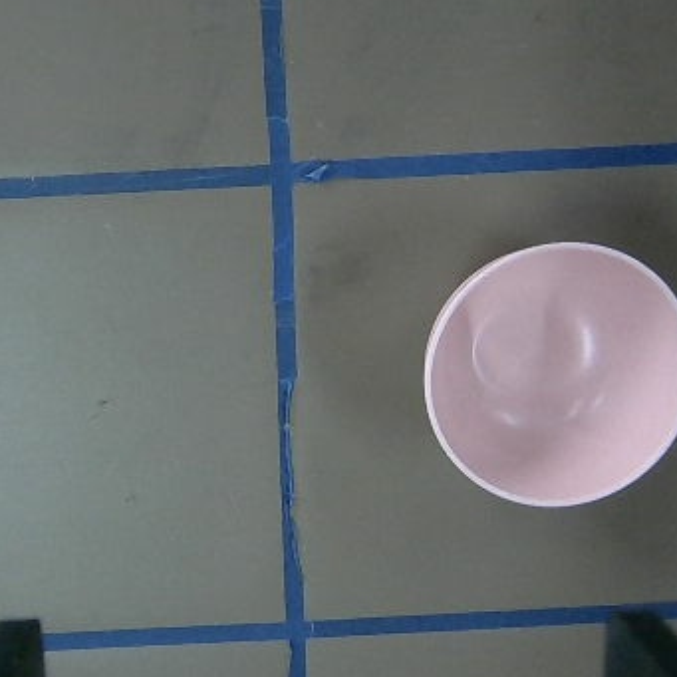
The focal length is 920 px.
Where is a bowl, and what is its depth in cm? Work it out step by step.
Position in the image: (560, 350)
Edges: (560, 243), (560, 505)
Size in the image = 505 − 243 = 262 px
True size ≈ 11.8 cm
Depth = focal length × true size / size in the image = 920 × 11.8 / 262 = 41.4 cm
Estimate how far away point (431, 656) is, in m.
0.487
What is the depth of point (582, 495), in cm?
41.7
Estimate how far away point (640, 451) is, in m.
0.418
